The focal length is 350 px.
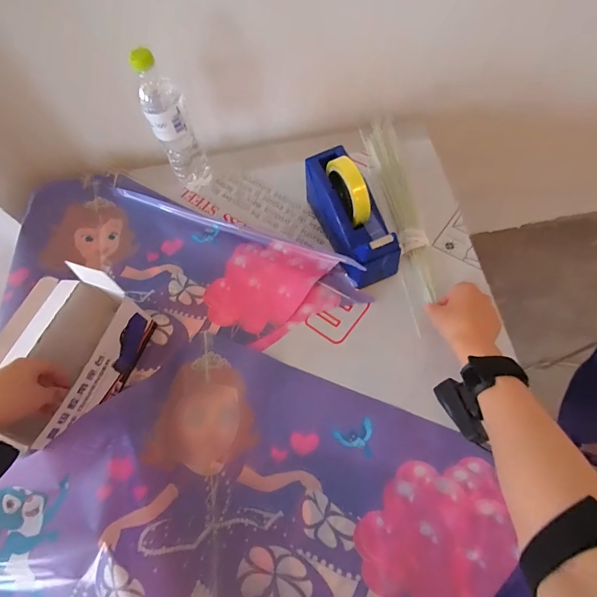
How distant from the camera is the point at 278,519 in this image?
1.374ft

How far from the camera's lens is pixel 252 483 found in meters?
0.437

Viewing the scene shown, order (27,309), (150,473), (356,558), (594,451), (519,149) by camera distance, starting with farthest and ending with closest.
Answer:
(519,149)
(594,451)
(27,309)
(150,473)
(356,558)

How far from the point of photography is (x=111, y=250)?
62.1 cm

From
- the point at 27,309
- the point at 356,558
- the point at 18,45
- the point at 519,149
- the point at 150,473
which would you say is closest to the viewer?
the point at 356,558

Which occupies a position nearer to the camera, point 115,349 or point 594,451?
point 115,349

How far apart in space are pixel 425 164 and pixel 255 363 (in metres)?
0.441

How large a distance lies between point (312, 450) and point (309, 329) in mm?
169

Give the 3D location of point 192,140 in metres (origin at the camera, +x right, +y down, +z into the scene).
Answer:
(-0.180, -0.263, 0.598)

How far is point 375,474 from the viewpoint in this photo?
429 millimetres

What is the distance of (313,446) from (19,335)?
0.441m

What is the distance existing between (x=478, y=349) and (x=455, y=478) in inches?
6.51

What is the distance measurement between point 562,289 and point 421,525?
2.849 ft

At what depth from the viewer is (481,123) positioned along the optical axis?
109.2 centimetres

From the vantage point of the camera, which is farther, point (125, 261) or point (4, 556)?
point (125, 261)

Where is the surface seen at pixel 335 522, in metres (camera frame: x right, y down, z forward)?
(0.044, 0.270, 0.411)

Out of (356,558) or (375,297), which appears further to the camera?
(375,297)

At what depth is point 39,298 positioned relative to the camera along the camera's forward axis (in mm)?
506

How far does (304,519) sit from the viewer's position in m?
0.416

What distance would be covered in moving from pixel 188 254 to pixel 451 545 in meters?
0.553

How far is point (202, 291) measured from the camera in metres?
0.577

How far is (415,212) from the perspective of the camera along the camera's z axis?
1.984 ft

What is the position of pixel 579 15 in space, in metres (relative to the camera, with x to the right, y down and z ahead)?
(0.675, -0.681, 0.917)
